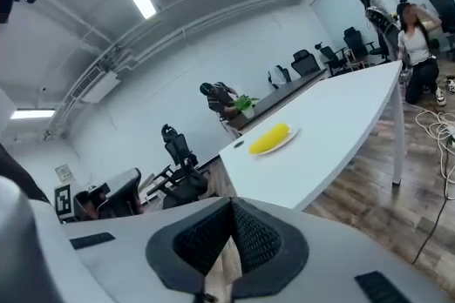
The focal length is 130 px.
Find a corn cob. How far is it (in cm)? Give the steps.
Pixel: (269, 138)
Edges: (251, 153), (288, 126)
Span in the image = √((288 − 251)² + (153 − 126)²) = 46 px
Physical span ≈ 15.8 cm
Distance = focal length × physical span ÷ span in the image = 130 × 15.8 ÷ 46 = 44.7 cm
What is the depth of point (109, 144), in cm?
268.7
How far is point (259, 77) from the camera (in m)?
3.018
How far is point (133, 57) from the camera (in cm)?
210.5
